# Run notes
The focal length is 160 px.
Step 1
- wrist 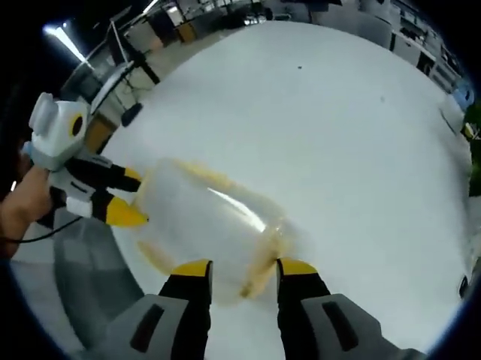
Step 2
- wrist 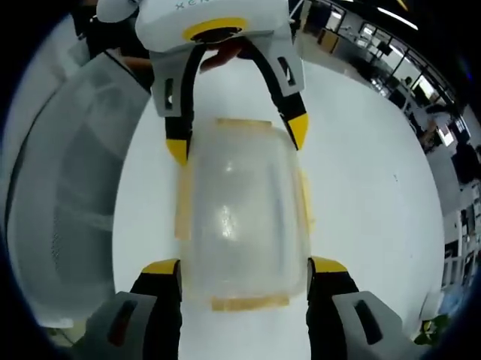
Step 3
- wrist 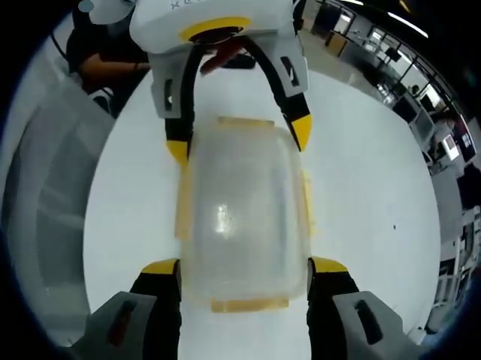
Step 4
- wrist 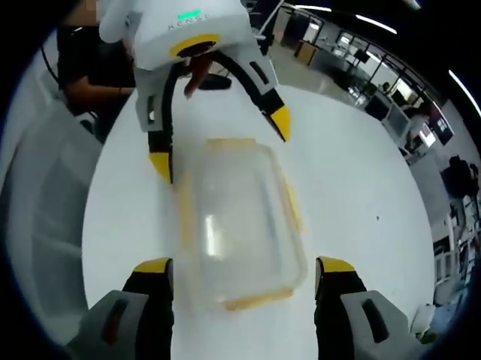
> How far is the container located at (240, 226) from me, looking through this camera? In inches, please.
8.4
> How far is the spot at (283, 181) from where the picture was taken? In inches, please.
10.4
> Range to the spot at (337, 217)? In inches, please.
9.9
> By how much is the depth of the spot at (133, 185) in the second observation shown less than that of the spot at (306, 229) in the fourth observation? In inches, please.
1.4
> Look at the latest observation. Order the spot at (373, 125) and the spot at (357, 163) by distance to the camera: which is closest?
spot at (357, 163)
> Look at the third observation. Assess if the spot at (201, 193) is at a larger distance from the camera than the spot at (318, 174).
No.
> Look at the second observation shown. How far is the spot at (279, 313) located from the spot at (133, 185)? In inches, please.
10.6
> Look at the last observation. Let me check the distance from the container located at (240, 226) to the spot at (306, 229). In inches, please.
4.1
